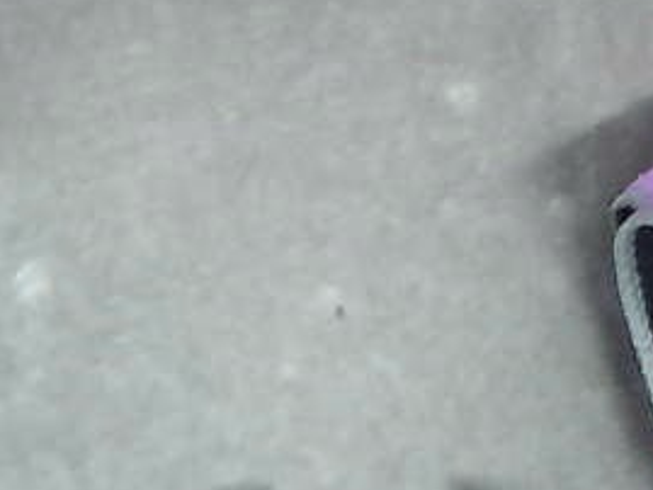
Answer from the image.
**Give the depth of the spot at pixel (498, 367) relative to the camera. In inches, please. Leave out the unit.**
12.4

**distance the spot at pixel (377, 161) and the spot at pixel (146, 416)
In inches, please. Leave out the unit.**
3.6

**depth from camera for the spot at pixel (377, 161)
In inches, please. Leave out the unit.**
12.0

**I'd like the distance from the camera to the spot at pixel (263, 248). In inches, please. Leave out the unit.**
11.6

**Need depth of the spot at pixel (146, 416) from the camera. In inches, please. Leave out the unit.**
11.3

